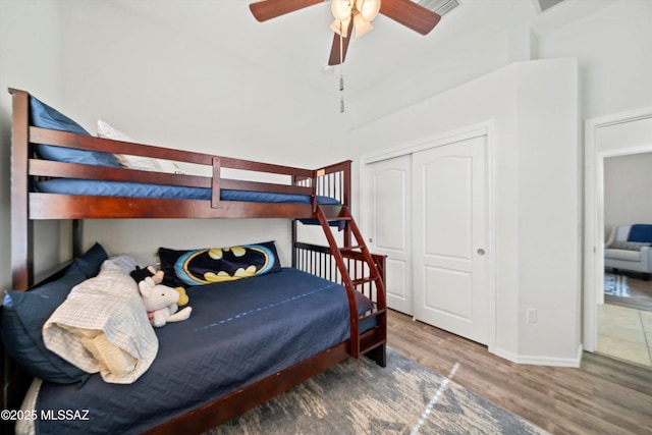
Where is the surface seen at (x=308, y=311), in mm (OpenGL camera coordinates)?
(-118, -623, -1507)

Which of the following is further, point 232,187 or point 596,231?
point 596,231

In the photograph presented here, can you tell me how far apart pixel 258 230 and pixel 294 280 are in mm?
918

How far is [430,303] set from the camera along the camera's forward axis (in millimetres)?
2578

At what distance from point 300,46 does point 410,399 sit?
10.9 feet

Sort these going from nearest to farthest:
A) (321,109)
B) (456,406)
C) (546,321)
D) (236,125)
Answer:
(456,406) < (546,321) < (236,125) < (321,109)

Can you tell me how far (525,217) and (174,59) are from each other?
3.60 m

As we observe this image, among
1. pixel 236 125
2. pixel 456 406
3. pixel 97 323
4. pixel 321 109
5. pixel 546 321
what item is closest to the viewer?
pixel 97 323

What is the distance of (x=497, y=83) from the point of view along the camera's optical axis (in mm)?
2074

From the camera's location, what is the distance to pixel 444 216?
8.11 ft

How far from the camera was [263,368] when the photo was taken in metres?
1.27

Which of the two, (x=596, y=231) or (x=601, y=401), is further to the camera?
(x=596, y=231)

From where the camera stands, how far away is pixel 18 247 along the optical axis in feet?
3.32

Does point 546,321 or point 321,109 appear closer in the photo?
point 546,321

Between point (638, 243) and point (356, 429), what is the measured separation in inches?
213

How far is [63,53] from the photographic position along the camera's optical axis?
1778 millimetres

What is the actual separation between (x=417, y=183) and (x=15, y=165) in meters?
2.97

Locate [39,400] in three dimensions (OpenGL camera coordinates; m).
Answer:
(-1.03, -0.66, -0.82)

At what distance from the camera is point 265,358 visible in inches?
49.9

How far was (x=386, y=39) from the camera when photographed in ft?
7.62

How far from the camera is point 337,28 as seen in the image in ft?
5.19

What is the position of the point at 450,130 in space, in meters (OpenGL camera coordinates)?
(1.31, 0.91, -2.38)

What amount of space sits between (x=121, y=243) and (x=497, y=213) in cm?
341
